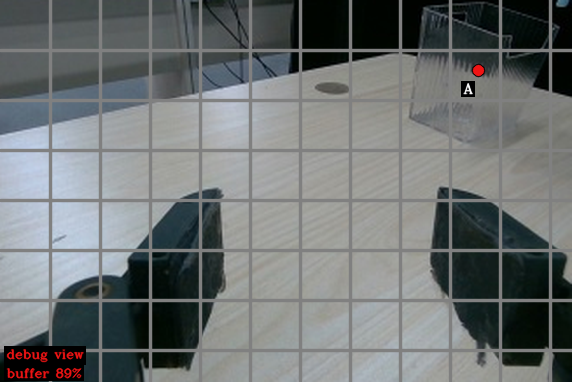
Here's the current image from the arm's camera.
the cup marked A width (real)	12.2 centimetres
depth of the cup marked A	34.7 centimetres
